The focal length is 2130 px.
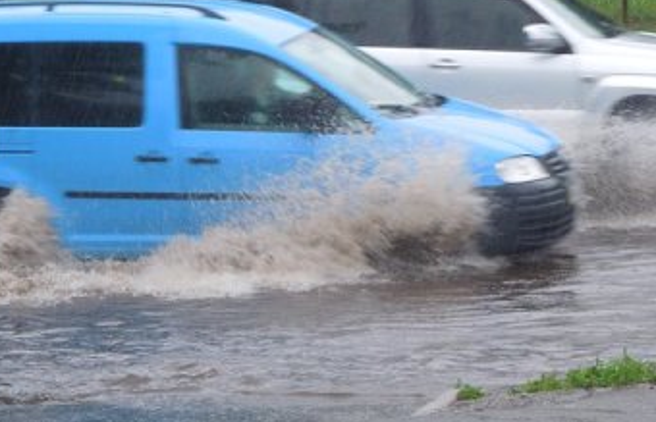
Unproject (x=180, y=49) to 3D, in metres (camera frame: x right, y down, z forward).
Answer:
(-0.91, -1.00, 13.18)

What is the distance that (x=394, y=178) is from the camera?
1290 cm

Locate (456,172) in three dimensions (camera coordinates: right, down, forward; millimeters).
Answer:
(777, -234, 12881)

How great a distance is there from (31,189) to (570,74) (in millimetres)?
4557

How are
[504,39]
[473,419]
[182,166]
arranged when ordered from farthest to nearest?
[504,39], [182,166], [473,419]

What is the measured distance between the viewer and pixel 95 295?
12.5 meters

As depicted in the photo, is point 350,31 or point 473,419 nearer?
point 473,419

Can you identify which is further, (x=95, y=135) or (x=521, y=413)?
(x=95, y=135)

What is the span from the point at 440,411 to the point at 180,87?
4.91m

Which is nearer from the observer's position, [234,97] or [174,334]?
[174,334]

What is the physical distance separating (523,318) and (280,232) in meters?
2.14

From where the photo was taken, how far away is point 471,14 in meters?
16.0

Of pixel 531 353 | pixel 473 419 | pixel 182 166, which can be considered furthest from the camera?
pixel 182 166

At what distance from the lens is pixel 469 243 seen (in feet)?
42.9

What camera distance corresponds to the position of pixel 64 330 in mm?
11335

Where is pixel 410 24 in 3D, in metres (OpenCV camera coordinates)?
(0.62, -1.42, 16.16)

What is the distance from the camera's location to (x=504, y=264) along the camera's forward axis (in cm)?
1320

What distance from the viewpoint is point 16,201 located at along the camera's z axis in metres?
13.0

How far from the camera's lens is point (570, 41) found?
51.6 feet

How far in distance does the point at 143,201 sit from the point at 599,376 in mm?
4627

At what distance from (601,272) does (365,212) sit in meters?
1.47

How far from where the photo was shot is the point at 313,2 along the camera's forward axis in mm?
16271

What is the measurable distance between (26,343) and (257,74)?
2.88m
